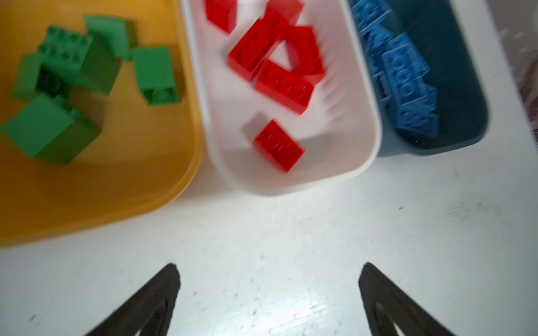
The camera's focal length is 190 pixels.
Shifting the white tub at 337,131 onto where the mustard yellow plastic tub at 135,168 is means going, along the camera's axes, 21.4 centimetres left, 4.2 centimetres down and 4.9 centimetres back.
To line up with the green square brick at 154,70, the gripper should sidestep left.
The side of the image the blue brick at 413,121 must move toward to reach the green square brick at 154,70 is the left.
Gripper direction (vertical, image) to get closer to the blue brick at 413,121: up.
